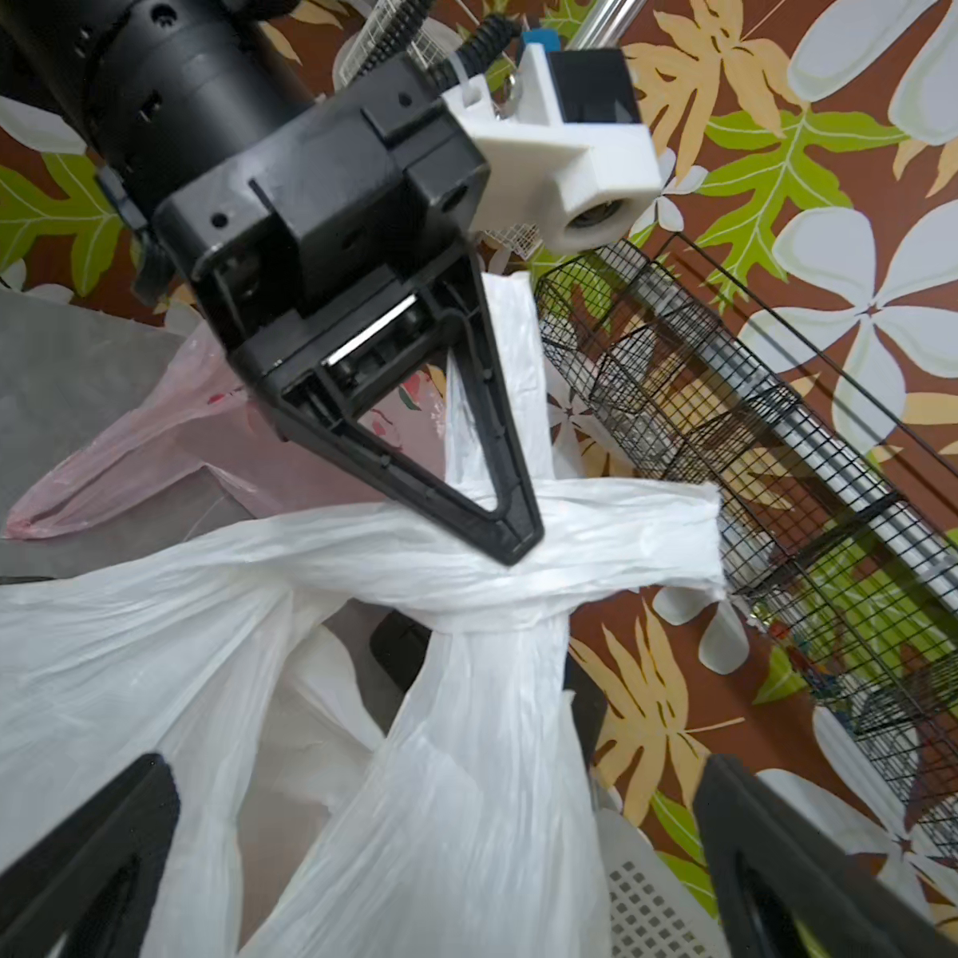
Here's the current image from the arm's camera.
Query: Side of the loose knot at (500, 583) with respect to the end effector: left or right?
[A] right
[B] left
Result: A
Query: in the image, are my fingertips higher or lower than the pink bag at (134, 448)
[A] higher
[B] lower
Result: B
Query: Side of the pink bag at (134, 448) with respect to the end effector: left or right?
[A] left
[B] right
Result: A
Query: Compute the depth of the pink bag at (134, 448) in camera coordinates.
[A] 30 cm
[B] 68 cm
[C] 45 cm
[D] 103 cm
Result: C
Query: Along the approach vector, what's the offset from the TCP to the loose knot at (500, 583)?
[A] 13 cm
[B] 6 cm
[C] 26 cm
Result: B
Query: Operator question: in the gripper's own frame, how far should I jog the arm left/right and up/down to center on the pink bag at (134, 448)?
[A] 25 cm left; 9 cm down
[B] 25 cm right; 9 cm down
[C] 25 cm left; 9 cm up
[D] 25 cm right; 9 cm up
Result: A
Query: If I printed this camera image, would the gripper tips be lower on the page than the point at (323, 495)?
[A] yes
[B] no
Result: A
